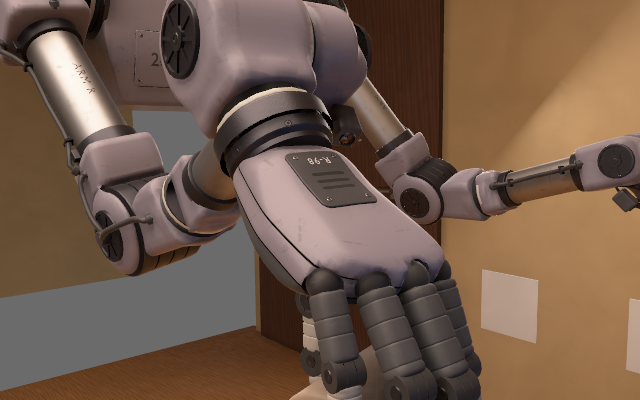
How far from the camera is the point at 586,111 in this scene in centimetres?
206.1

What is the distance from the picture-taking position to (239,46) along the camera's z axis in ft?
0.97

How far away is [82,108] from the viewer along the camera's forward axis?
609 mm

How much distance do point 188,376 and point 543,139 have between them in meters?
2.20

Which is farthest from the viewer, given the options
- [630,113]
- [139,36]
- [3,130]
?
[3,130]

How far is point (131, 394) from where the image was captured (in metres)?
2.93

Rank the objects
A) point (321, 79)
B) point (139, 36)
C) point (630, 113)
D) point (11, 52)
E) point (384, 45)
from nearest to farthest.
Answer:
1. point (321, 79)
2. point (11, 52)
3. point (139, 36)
4. point (630, 113)
5. point (384, 45)

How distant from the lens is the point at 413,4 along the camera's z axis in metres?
2.59

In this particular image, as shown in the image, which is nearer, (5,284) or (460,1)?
(460,1)

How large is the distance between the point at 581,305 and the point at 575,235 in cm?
26.2

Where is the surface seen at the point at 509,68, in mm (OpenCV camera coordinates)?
(756, -524, 2282)

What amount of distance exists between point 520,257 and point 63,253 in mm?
4109

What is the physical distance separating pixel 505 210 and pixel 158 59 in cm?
54.5

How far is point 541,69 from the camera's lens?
2.18m

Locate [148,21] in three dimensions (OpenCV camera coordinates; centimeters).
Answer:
(-22.0, -22.9, 73.4)

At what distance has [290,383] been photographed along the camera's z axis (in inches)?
119.75

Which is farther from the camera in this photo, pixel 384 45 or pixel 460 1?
pixel 384 45

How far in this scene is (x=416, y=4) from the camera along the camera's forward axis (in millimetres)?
2577

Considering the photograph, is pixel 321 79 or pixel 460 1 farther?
pixel 460 1

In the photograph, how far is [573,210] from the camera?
212.7cm

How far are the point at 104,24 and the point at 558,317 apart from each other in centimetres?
202.7

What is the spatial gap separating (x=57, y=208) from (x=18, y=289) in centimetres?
74.4

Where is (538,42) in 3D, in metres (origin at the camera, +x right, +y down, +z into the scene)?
(0.832, -0.600, 2.180)
